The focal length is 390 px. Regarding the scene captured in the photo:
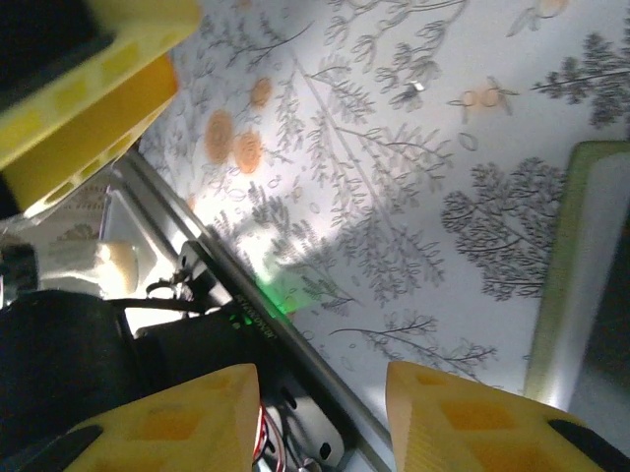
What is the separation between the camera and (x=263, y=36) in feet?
0.788

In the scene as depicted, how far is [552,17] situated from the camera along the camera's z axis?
12.8 cm

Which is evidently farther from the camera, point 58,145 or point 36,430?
point 36,430

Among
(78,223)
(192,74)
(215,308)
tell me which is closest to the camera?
(215,308)

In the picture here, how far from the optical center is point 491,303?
0.146 metres

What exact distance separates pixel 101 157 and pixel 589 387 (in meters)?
0.168

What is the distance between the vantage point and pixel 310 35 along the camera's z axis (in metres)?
0.211

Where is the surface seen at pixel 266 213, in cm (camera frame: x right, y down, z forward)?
(-3.3, -1.4, 24.4)

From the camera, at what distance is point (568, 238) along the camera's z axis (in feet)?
0.418

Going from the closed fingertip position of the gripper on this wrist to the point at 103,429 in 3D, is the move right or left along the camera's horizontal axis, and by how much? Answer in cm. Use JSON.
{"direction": "left", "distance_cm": 3.7}

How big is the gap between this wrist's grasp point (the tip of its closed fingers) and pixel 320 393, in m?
0.128

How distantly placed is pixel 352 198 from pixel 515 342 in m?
0.096

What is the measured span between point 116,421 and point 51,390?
0.382 ft

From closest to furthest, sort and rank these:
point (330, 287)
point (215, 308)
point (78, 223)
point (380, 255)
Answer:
point (380, 255) → point (330, 287) → point (215, 308) → point (78, 223)

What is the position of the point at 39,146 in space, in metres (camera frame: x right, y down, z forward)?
(-0.077, -0.025, 0.106)

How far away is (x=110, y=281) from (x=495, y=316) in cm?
36.9

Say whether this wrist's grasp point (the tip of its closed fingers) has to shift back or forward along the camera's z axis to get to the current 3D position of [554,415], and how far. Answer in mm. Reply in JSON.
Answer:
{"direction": "back", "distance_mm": 29}

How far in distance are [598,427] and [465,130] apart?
110 millimetres

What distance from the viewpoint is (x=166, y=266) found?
351mm

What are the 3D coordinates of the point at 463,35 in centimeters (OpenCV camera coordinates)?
(5.7, -7.9, 15.1)

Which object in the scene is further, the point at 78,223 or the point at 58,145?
the point at 78,223

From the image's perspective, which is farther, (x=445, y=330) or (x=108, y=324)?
(x=108, y=324)

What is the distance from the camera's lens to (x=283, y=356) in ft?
0.746

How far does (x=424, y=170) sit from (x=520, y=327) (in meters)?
0.072

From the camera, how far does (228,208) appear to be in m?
0.275

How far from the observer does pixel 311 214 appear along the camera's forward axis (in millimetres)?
215

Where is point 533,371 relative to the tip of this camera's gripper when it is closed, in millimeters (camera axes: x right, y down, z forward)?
(76, 13, 43)
